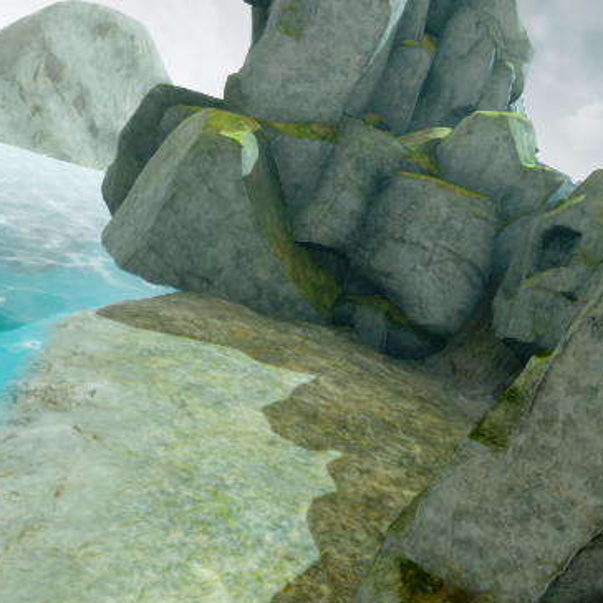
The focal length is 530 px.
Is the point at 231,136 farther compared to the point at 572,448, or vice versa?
the point at 231,136

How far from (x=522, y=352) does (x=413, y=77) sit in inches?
543

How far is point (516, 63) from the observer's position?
24707 millimetres

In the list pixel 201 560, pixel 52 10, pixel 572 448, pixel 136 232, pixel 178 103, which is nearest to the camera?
pixel 572 448

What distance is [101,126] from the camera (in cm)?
4976

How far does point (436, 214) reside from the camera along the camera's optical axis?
678 inches

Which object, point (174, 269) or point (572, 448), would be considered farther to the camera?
point (174, 269)

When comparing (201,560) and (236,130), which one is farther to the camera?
(236,130)

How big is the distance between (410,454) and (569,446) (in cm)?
737

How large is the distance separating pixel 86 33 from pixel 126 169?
34.0 metres

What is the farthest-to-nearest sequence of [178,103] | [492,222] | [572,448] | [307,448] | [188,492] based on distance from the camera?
[178,103] > [492,222] > [307,448] > [188,492] > [572,448]

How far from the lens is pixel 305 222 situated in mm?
19293

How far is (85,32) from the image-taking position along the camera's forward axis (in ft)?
172

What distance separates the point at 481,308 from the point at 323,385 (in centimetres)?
763

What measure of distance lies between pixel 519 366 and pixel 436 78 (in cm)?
1501

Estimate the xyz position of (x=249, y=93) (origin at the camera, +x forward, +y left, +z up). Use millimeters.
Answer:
(20367, 1661, 7172)

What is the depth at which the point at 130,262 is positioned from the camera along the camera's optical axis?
59.9 ft

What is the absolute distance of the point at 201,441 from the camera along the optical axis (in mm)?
8418

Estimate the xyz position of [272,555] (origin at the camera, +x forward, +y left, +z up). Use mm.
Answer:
(6138, 341, -3076)

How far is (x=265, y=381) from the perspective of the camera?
38.8 feet

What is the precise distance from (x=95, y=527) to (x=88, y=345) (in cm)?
580

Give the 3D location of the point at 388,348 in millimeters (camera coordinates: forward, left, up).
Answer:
(17800, -3022, -1675)

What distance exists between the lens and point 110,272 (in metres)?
18.8
